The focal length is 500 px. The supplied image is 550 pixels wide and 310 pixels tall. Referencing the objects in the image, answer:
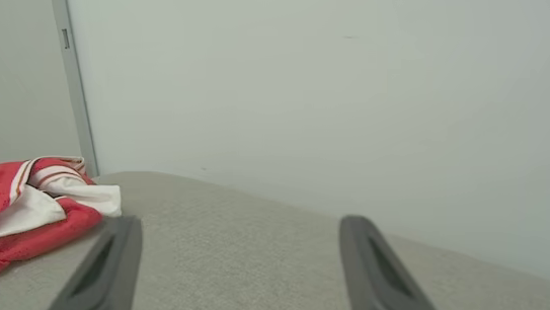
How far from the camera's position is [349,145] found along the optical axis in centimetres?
64.8

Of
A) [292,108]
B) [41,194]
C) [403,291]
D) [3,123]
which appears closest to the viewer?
[403,291]

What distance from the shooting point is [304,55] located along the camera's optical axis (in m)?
0.659

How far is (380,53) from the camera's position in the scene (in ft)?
1.952

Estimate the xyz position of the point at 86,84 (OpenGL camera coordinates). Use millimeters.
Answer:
(-381, 143, -987)

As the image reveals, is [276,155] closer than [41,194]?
No

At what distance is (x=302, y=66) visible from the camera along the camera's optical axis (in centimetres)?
66.5

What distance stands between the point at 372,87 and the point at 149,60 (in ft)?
1.367

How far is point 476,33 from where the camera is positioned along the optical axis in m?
0.529

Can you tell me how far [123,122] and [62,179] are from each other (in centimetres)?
47.3

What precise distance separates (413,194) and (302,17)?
26.1cm

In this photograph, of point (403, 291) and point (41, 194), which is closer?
point (403, 291)

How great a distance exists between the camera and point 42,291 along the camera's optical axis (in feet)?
1.193

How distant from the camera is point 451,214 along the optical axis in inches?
23.06

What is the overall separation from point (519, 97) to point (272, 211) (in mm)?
272

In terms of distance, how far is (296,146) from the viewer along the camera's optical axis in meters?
0.702

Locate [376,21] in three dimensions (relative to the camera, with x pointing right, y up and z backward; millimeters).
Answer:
(114, 151, -590)

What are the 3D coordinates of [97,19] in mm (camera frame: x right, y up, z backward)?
(-326, 248, -907)

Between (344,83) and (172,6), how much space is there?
32.4 centimetres

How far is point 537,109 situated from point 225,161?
445mm

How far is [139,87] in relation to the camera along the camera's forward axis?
2.895 feet

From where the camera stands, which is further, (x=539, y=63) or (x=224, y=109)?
(x=224, y=109)

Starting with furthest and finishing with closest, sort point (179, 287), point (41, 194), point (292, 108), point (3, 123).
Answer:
point (3, 123), point (292, 108), point (41, 194), point (179, 287)
